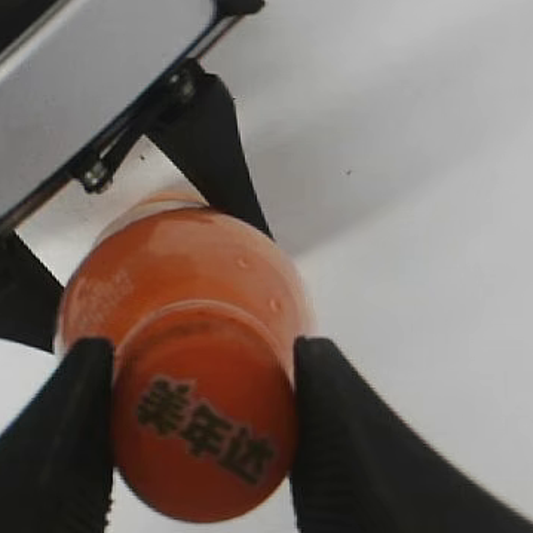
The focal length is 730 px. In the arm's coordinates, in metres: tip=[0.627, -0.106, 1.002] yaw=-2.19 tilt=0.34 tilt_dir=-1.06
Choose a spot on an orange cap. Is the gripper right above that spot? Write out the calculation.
Orange cap: at (202, 431)
Where the gripper would land: (205, 399)
Error right in the image ≈ -0.002 m
Error up in the image ≈ 0.000 m
Image right, in the arm's axes = (cos(yaw), sin(yaw)) = (cos(-2.19), sin(-2.19)) = (-0.580, -0.814)
Image up, in the arm's axes = (-sin(yaw), cos(yaw)) = (0.814, -0.580)
Move = error right × image right + error up × image up = -0.002 × (-0.580, -0.814) + 0.000 × (0.814, -0.580) = (0.001, 0.002) m
Target = tip + move = (0.627, -0.106) + (0.001, 0.002) = (0.628, -0.104) m
Length of the move = √(0.001² + 0.002²) = 0.002 m
Lined up (within 0.02 m)? 0.002 < 0.02, so yes
